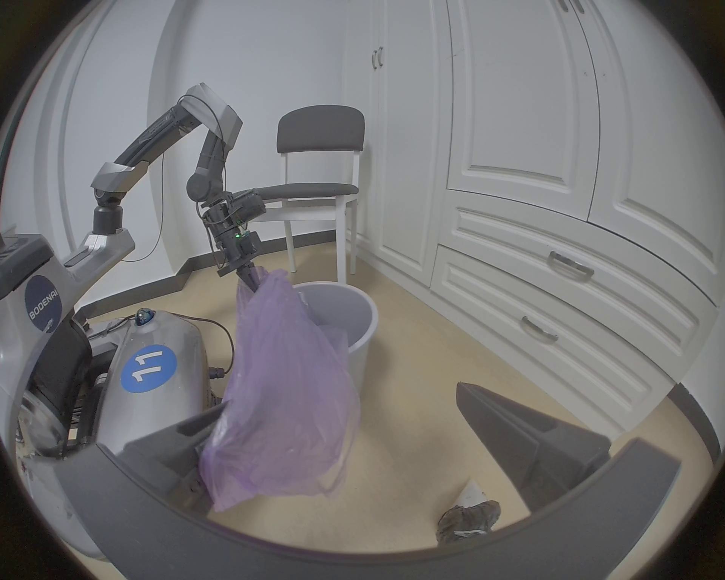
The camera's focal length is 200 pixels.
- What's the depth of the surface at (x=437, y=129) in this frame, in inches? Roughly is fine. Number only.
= 19
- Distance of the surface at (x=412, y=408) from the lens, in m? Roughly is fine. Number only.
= 0.41
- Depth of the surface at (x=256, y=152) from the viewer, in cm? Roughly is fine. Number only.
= 94
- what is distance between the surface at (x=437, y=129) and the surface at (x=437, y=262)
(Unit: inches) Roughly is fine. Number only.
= 18
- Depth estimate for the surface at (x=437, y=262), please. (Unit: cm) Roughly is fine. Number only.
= 67
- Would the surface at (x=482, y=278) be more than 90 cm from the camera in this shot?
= No
